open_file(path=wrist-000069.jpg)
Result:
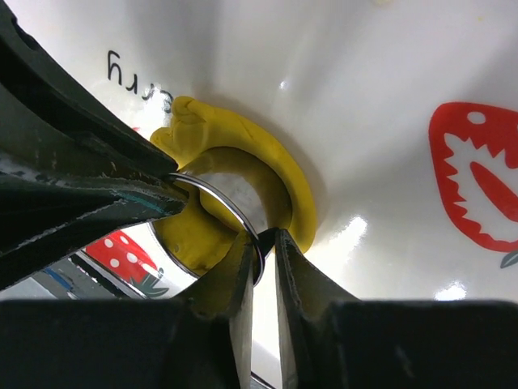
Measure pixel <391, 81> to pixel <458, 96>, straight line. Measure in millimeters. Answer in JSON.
{"result_mm": 20}
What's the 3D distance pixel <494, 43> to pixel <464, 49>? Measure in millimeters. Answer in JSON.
{"result_mm": 7}
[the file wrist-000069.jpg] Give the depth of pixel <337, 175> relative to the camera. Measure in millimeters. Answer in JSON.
{"result_mm": 136}
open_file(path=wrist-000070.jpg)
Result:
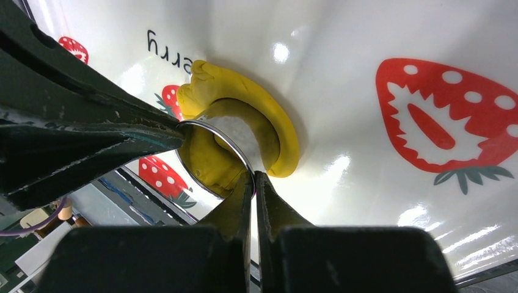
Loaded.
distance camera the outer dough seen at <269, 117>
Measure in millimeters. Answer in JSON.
{"result_mm": 147}
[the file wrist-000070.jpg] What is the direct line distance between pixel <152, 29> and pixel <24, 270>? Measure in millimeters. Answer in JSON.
{"result_mm": 3762}
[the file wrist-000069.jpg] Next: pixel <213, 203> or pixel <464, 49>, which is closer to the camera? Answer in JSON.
{"result": "pixel <464, 49>"}
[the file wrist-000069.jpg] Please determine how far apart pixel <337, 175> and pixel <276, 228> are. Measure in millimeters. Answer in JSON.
{"result_mm": 33}
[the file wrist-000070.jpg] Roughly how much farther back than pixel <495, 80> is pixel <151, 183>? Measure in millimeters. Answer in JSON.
{"result_mm": 192}
